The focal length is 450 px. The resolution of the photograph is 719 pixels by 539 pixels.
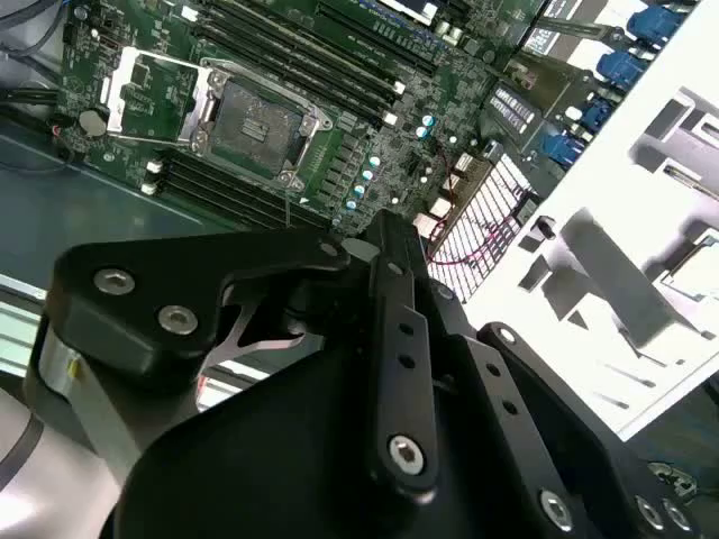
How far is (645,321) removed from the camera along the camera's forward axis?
284 millimetres

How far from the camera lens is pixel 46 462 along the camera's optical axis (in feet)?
1.273

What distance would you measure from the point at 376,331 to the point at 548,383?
4.8cm

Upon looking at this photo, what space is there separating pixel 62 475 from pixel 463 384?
1.439 ft

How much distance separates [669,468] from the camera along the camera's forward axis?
184.3cm

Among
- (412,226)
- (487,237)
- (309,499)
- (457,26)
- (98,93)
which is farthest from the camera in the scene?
(98,93)

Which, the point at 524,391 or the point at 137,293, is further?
the point at 524,391

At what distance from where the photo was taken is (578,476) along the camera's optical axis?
0.091 meters

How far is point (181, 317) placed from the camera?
0.076m

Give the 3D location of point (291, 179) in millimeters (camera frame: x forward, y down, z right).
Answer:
(355, -69, -53)

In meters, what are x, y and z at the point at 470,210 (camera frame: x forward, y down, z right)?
(0.318, -0.040, 0.080)

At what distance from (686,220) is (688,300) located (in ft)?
0.260

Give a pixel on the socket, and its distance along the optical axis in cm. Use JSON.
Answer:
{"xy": [253, 118], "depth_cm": 33.2}

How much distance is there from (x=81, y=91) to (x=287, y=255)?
32.0 cm

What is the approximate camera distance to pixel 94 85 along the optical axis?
32.8 cm

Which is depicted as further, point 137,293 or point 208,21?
point 208,21

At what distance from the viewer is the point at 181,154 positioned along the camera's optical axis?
1.149ft

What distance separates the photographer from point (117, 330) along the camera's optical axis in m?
0.069
